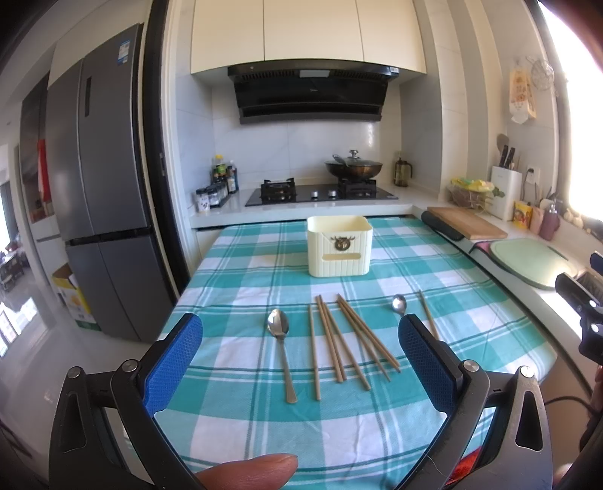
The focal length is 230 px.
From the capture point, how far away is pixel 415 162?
1256 mm

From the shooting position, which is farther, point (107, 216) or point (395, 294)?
point (107, 216)

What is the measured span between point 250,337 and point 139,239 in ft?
2.824

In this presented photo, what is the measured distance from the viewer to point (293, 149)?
1396mm

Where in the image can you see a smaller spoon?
(398, 303)

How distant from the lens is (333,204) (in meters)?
1.007

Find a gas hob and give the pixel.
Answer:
(320, 192)

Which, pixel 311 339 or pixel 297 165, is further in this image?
pixel 297 165

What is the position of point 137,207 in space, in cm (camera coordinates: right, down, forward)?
(-73.3, -18.9, 85.5)

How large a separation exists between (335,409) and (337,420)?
19 mm

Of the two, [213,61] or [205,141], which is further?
[205,141]

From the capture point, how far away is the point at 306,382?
1.056ft

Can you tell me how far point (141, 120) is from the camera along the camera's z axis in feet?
2.247

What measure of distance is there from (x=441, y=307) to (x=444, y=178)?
0.890 meters

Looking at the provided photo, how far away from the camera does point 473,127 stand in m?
0.852

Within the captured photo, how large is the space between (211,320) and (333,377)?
280mm

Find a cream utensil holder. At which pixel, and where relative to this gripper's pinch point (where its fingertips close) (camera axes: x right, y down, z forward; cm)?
[339, 251], offset (9.8, -3.1, 43.5)

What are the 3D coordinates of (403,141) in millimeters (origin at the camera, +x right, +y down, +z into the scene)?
(706, -742, 1357)

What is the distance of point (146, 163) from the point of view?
767 millimetres

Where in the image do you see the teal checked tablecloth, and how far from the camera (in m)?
(234, 396), 0.295 m

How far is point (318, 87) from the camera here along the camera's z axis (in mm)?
1073

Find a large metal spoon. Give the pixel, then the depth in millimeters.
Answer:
[281,347], 392 millimeters

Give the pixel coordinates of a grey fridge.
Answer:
(98, 181)
